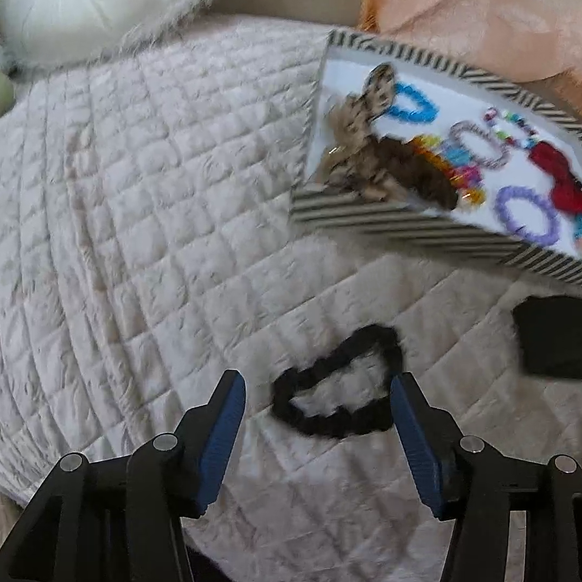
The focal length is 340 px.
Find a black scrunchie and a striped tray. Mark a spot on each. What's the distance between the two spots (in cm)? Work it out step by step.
Black scrunchie: at (373, 416), depth ≈ 16.0 cm
Striped tray: at (319, 209), depth ≈ 18.4 cm
Difference in the image plane ≈ 11.3 cm
Depth difference = 18.4 − 16.0 = 2.4 cm
Total distance = √(difference in the image plane² + depth difference²) = √(11.3² + 2.4²) = 11.6 cm
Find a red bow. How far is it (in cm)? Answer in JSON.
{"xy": [569, 196], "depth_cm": 23.5}
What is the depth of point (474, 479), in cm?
6.3
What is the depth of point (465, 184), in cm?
20.9
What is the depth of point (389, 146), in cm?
20.5
